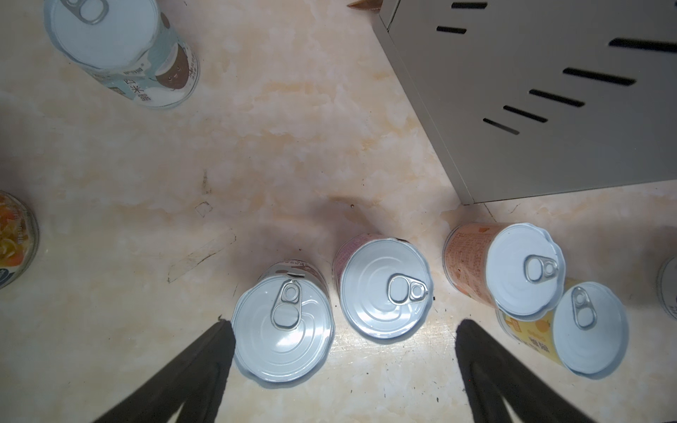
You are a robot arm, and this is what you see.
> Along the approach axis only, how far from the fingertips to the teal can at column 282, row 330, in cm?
About 5.1 centimetres
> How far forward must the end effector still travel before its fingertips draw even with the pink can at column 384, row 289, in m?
About 0.071 metres
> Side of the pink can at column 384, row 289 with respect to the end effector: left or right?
Right
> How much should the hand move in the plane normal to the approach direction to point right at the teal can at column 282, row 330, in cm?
Left: 4.1 centimetres and down: 6.5 centimetres
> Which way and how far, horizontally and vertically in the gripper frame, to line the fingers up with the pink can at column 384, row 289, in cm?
Right: 3.4 centimetres and down: 5.0 centimetres
